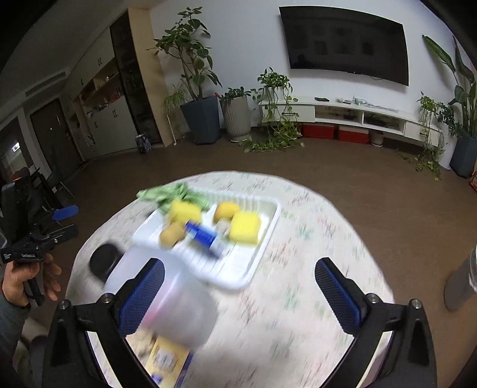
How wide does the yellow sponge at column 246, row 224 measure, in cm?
5.4
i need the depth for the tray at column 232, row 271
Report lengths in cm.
29.1
